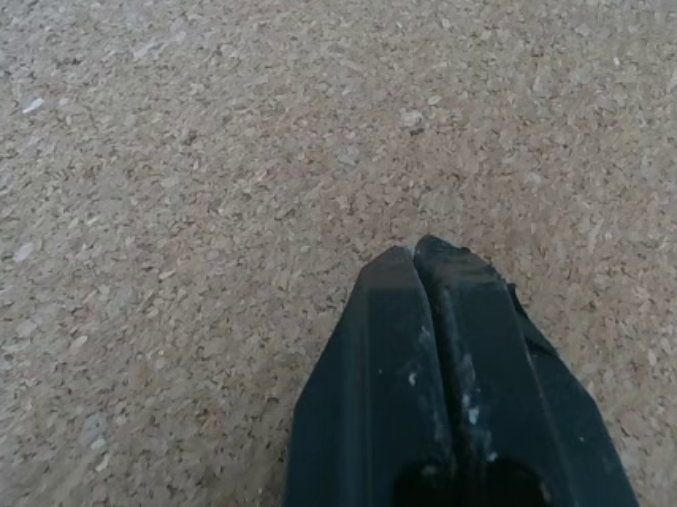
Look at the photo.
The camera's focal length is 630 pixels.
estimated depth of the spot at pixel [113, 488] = 9.2 centimetres.
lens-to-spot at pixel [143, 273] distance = 10.9 centimetres.
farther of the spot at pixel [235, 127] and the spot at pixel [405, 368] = The spot at pixel [235, 127].
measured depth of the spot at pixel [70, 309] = 10.6 centimetres.
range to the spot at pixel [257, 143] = 12.3 centimetres.
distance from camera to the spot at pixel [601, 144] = 11.9 centimetres.
